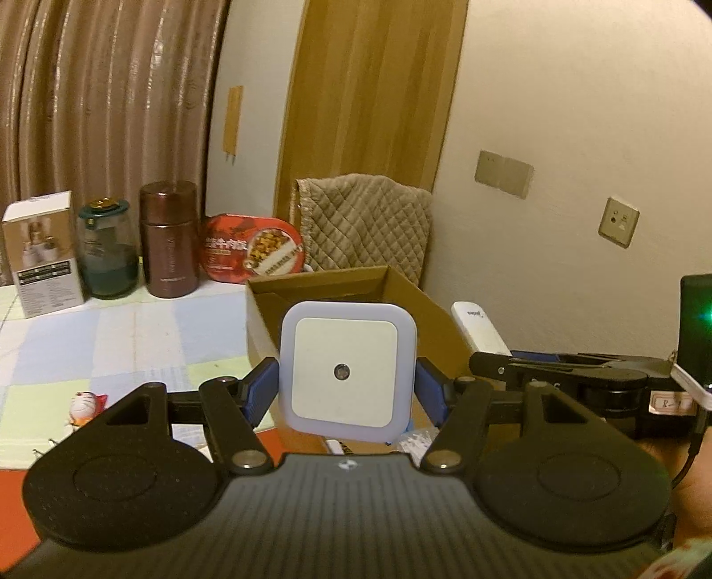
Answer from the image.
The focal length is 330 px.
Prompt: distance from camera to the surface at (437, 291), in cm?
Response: 102.1 centimeters from the camera.

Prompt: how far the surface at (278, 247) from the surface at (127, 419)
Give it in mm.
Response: Somewhere around 556 millimeters.

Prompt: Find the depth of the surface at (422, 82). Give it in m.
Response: Depth: 0.762 meters.

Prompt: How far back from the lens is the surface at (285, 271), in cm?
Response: I'd say 62.5 centimeters.

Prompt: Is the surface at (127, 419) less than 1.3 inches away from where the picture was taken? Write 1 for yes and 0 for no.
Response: 0

